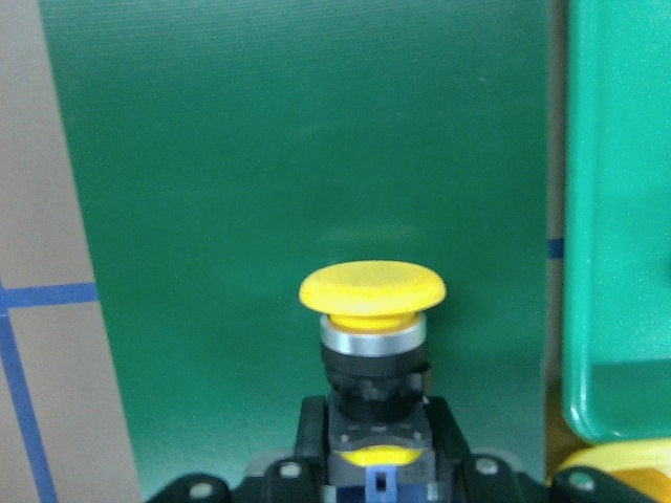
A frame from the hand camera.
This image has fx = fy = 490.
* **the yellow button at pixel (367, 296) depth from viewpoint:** 13.8 centimetres.
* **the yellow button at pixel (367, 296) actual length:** 4.4 centimetres.
